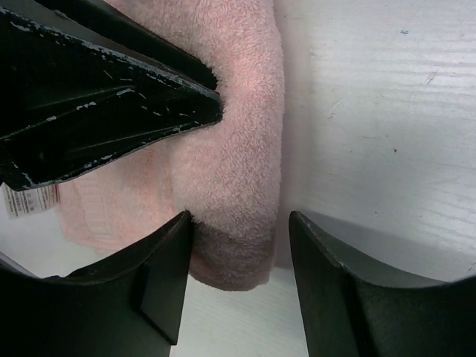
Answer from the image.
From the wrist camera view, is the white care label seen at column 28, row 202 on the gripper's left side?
Yes.
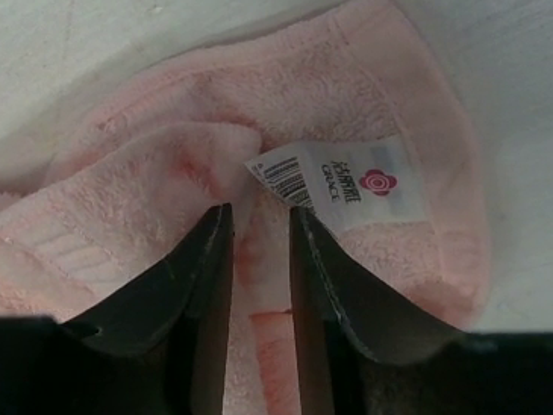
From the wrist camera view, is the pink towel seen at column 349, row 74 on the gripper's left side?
No.
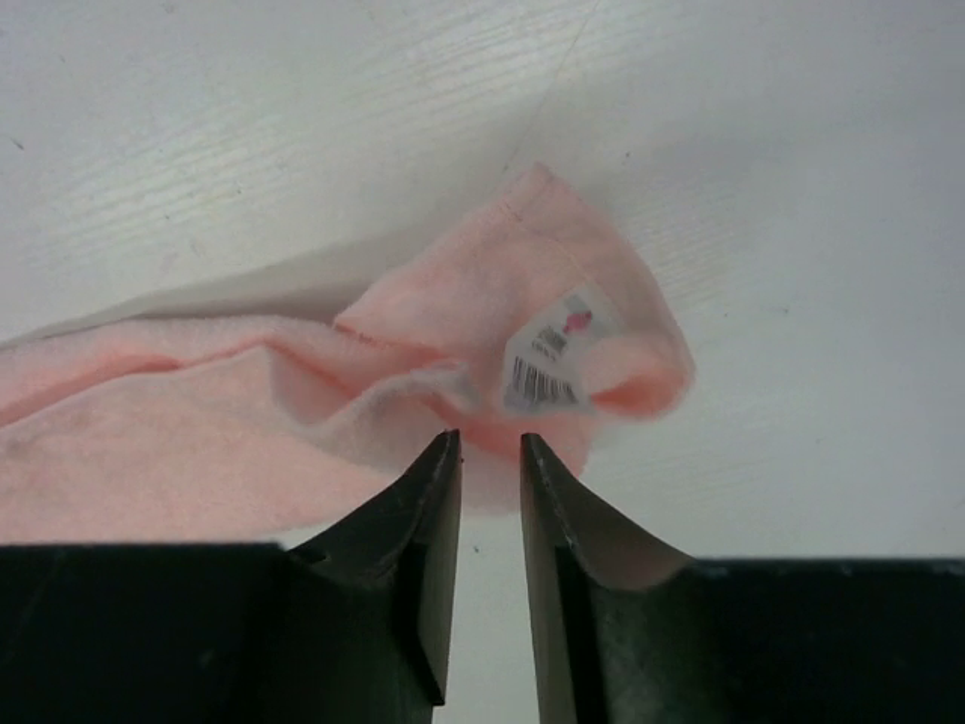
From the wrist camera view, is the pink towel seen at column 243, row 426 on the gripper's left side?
Yes.
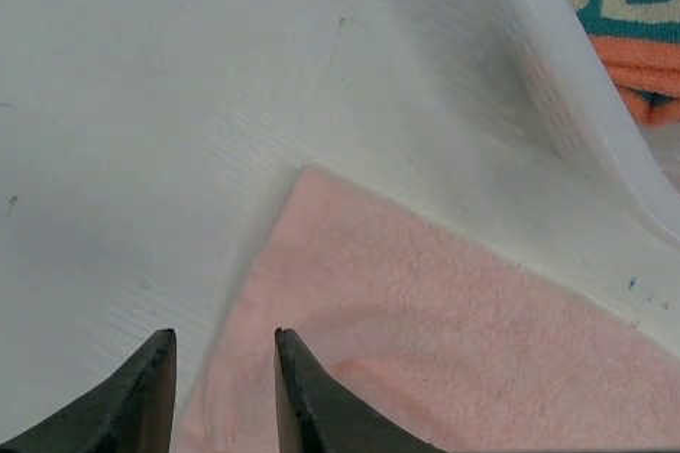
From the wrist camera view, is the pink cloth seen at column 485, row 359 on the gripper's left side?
No.
